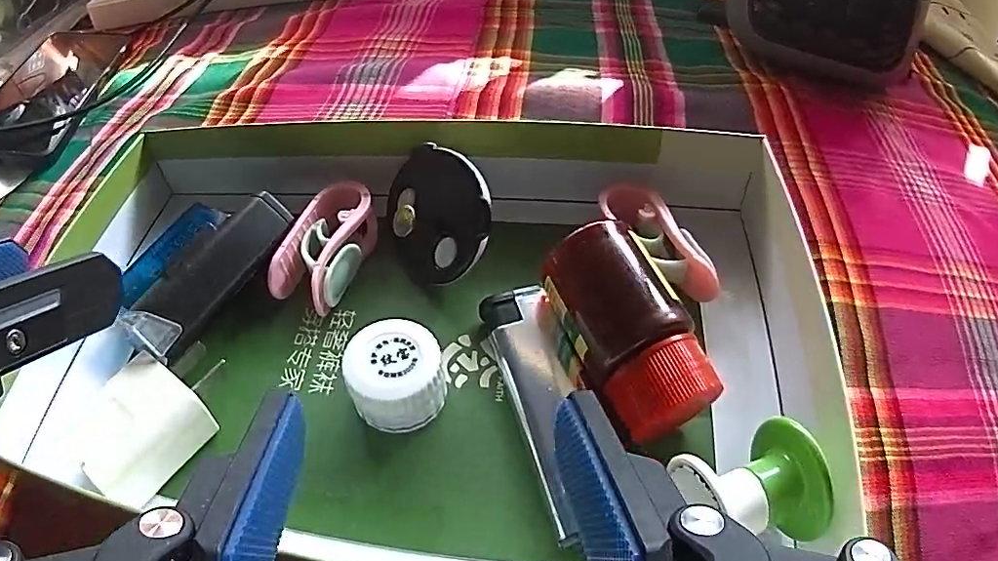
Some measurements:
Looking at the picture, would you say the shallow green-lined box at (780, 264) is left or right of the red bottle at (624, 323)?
right
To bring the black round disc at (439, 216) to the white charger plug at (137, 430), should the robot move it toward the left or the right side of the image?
left
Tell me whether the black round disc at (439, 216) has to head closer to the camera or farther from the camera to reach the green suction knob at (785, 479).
closer
